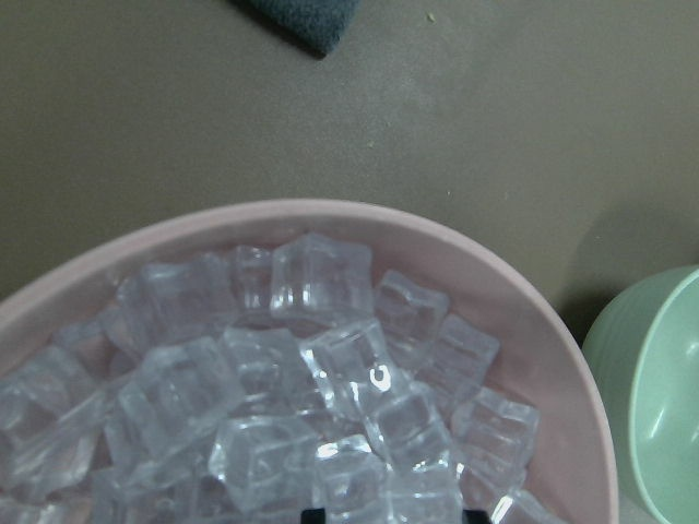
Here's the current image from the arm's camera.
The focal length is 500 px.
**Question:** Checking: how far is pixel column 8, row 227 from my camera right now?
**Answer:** 17.5 centimetres, roughly.

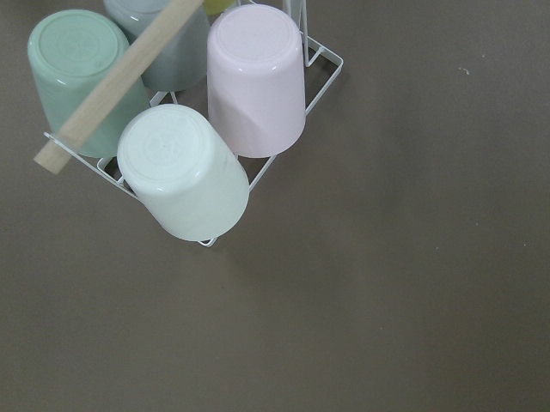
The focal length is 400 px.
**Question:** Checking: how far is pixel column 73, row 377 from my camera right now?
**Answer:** 34.6 centimetres, roughly.

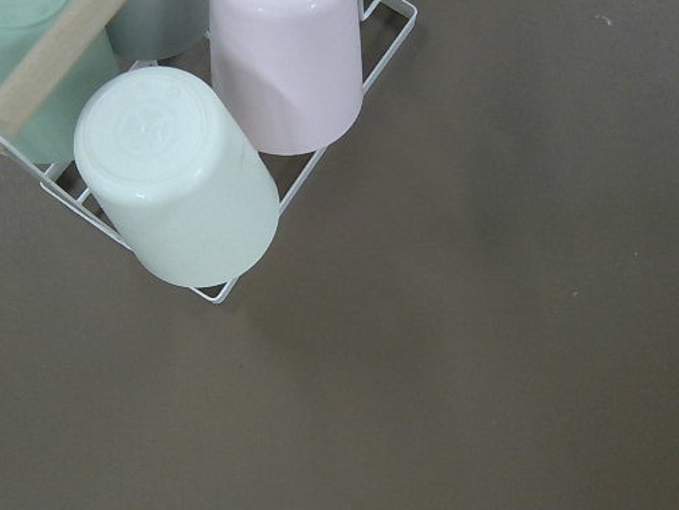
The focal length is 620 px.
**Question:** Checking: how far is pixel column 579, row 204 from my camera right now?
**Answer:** 38.9 centimetres, roughly.

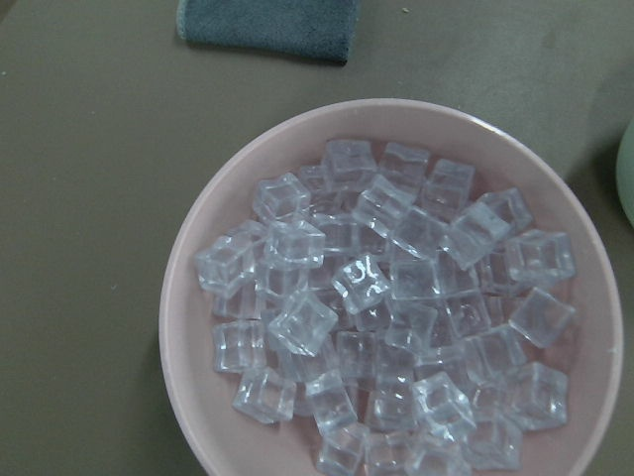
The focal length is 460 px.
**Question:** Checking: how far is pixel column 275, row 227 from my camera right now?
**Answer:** 23.8 centimetres, roughly.

